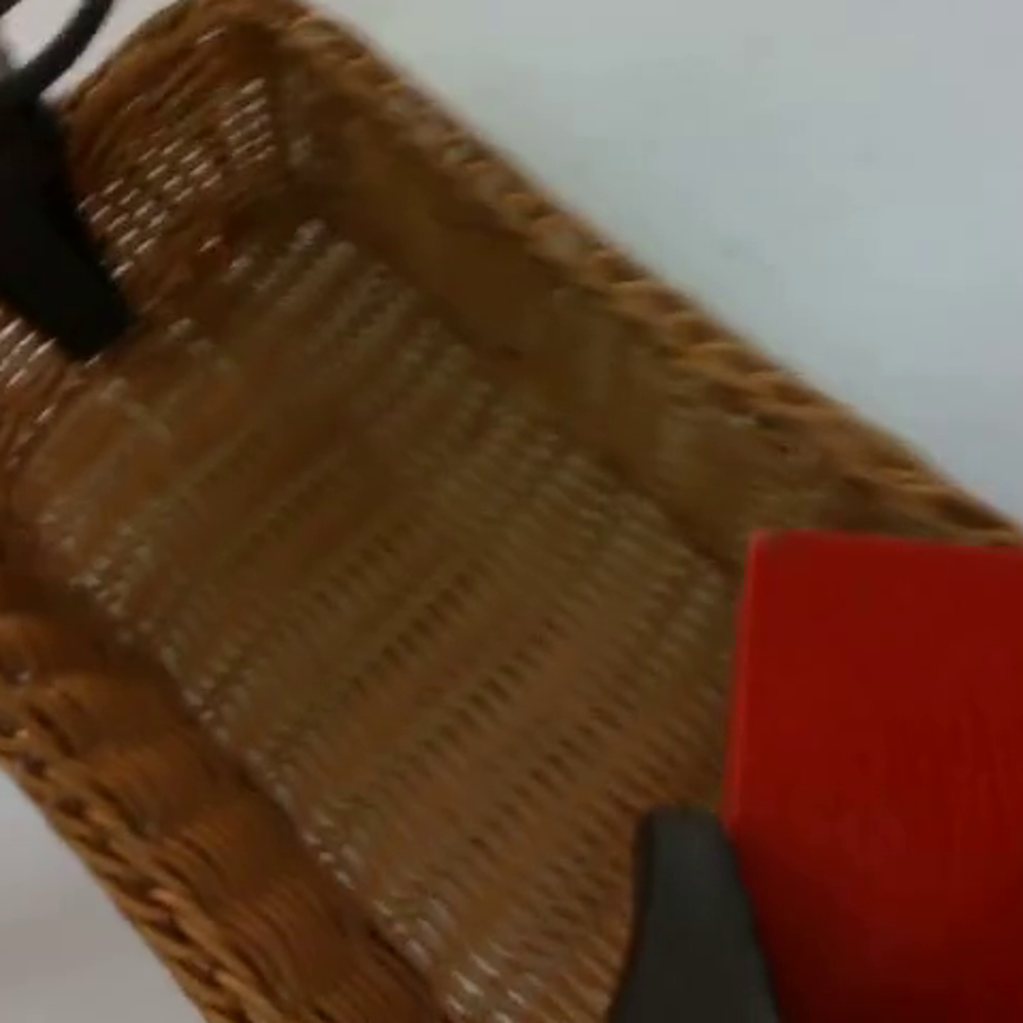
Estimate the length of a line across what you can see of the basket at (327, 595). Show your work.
Real size ≈ 19.5 cm
Edges: (64, 838), (594, 234)
Size in the image = √((594 − 64)² + (838 − 234)²) = 804 px
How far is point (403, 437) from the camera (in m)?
0.418
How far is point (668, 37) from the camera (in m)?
0.487
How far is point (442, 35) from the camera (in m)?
0.497
